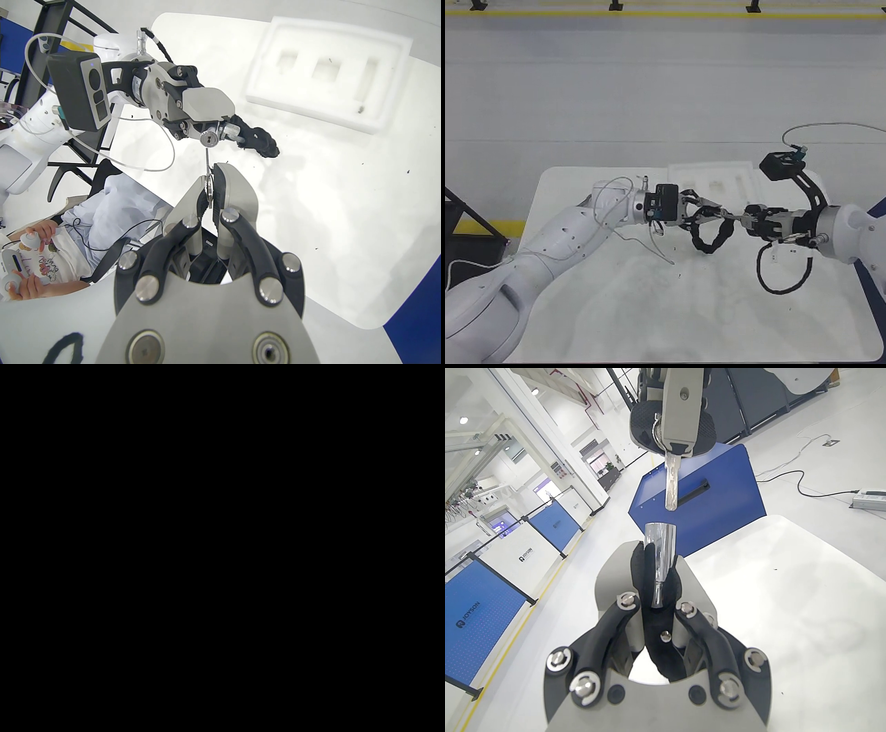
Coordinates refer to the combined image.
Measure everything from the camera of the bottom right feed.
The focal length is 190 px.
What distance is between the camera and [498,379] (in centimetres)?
354.6

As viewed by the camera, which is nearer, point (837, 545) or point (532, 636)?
point (837, 545)

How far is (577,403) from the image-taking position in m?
6.00

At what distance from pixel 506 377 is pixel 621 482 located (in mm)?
4142

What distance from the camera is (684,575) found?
105 millimetres

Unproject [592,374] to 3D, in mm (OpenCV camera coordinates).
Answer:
(-2221, -5398, 5671)

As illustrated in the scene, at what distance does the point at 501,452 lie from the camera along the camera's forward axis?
16.413ft

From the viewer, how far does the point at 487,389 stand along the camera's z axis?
3.62m

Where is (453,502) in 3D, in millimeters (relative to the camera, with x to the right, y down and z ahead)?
(-5274, -1209, 4263)

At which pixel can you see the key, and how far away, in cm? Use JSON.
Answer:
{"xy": [671, 483], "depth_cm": 13.0}

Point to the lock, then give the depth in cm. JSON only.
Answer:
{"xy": [659, 554], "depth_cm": 10.9}

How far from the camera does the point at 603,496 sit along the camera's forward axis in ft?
21.93

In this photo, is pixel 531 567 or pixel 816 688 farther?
pixel 531 567

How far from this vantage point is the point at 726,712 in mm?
52

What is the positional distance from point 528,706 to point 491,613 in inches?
68.64

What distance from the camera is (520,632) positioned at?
242.5 centimetres

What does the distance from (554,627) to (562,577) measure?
1.40m

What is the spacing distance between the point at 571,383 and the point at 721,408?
545.8 centimetres
